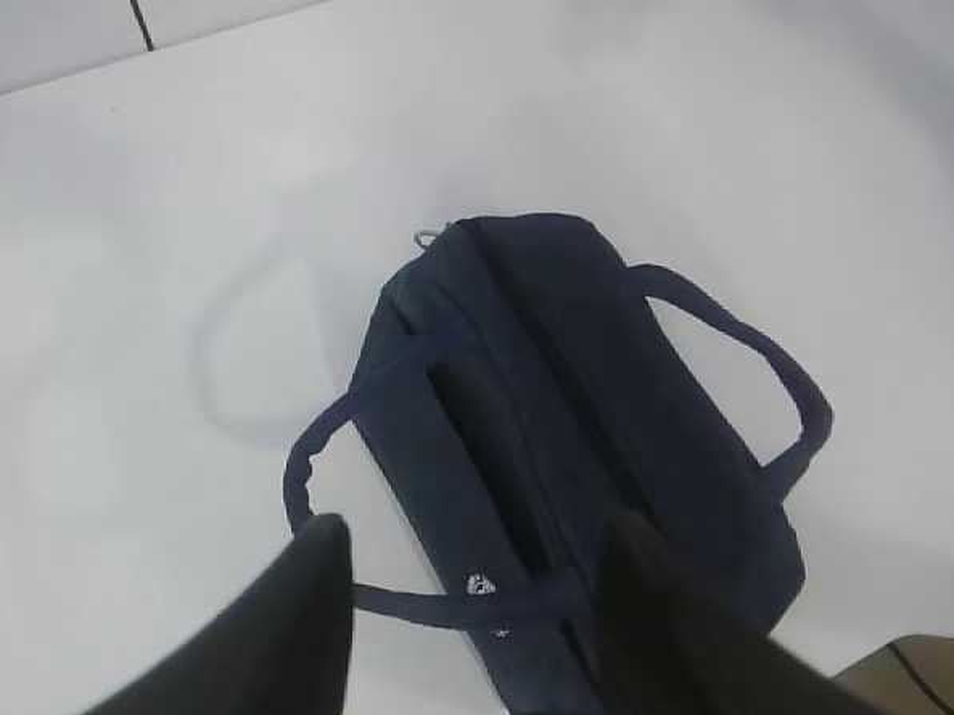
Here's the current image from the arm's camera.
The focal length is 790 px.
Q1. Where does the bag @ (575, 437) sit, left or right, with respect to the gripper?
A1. right

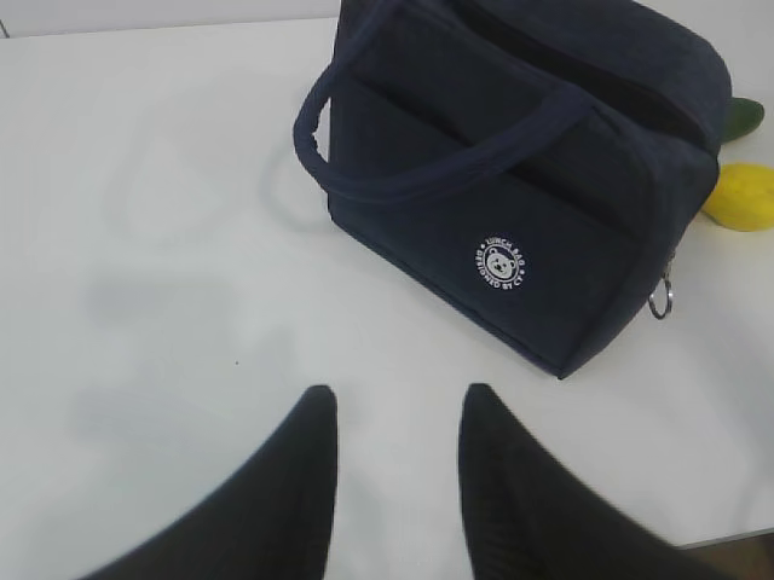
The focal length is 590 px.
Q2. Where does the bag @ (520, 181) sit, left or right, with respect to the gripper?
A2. right

